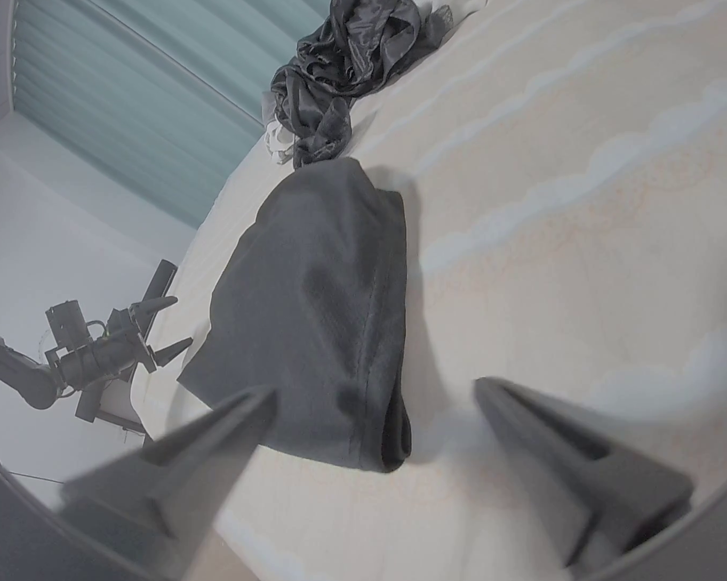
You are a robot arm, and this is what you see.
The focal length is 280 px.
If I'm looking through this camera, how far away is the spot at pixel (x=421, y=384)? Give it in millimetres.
about 121mm
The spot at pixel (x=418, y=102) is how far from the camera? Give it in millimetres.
about 239mm
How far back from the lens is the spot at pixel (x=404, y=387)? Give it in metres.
about 0.126m
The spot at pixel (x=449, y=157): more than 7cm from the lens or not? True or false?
true
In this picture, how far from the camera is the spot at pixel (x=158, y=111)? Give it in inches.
about 49.7in
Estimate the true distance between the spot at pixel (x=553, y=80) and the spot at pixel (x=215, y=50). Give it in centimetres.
about 172.4cm
